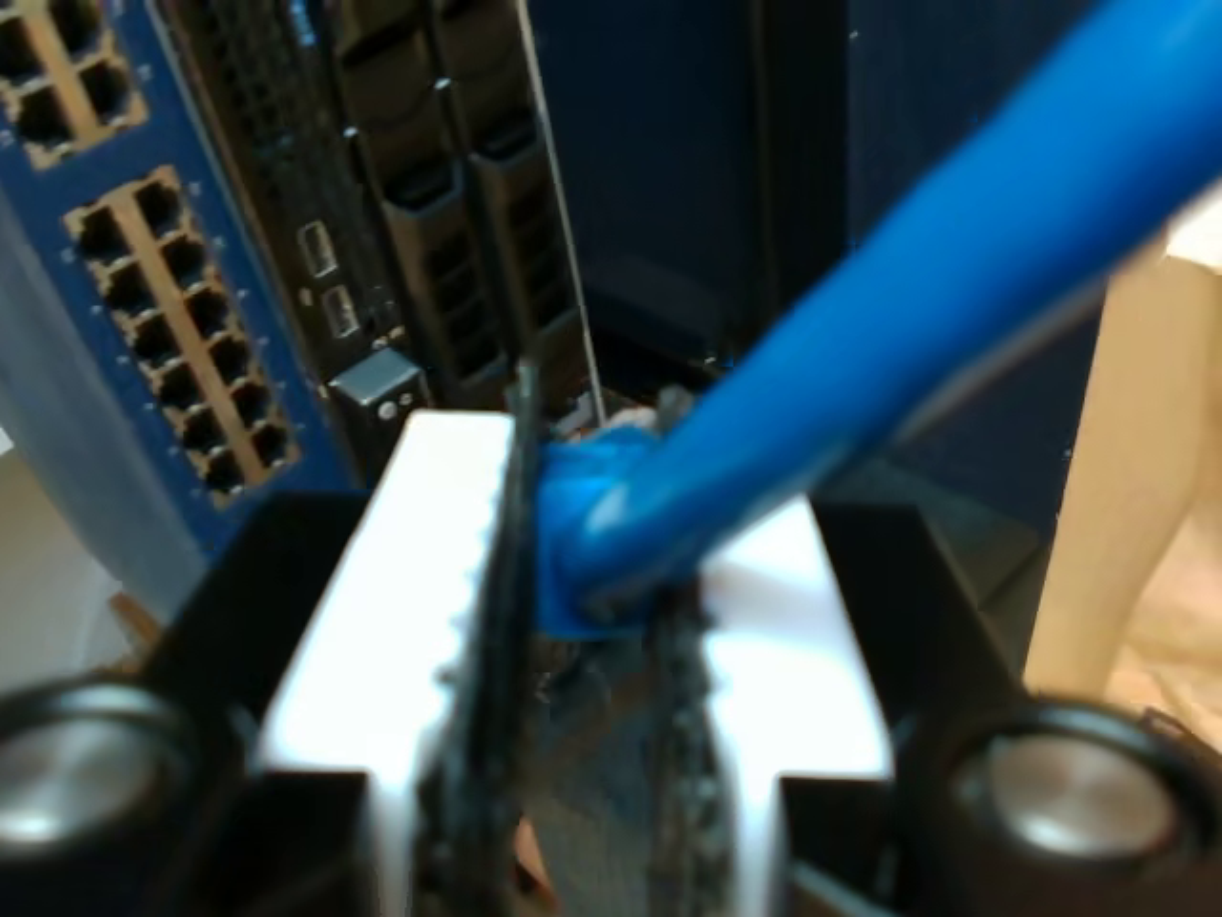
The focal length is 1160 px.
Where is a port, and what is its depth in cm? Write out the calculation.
Position in the image: (312, 237)
Edge pixels: (308, 223), (325, 274)
Span in pixels = √((325 - 308)² + (274 - 223)²) = 54 px
Physical span ≈ 1.3 cm
Depth = focal length × physical span / span in pixels = 1160 × 1.3 / 54 = 27.9 cm
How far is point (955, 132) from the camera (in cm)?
39.2
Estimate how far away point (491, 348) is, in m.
0.33
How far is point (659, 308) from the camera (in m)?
0.57
